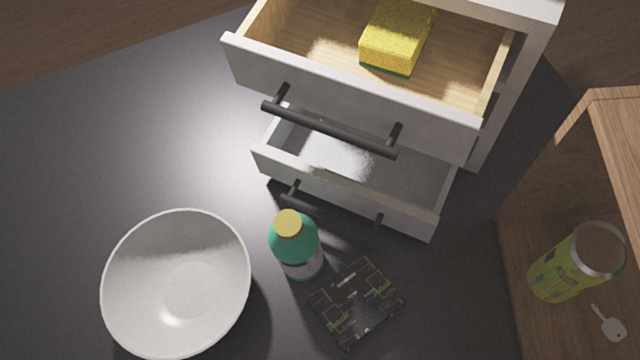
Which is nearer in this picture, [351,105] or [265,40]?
[351,105]

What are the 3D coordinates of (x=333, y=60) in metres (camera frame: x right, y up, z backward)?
(0.014, 0.127, -0.499)

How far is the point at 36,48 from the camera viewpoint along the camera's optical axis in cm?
172.7

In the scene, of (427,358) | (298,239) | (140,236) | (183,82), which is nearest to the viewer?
(298,239)

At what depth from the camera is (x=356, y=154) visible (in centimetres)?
65.1

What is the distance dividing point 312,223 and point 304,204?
0.063m

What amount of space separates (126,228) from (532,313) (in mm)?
538

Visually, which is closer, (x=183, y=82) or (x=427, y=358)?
(x=427, y=358)

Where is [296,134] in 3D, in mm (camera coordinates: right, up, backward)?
(-34, 65, -671)

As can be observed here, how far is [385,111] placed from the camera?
0.414m

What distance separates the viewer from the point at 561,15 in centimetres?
161.4

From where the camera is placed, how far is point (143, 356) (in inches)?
20.46

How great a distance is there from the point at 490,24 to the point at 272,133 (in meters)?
0.289

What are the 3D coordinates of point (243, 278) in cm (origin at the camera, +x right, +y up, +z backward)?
(-9.3, -12.1, -57.5)

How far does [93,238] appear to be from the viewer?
649mm

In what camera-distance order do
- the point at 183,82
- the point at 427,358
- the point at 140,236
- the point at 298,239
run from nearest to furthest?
1. the point at 298,239
2. the point at 427,358
3. the point at 140,236
4. the point at 183,82

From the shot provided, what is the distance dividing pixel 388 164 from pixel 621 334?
13.24 inches

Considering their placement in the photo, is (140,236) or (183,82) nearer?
(140,236)

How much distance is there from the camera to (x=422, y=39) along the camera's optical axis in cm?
46.7

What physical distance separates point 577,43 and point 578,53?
0.039 metres

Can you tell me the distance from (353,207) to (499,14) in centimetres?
28.9

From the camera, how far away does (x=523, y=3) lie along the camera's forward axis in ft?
1.316

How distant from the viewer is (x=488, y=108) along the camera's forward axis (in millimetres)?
567
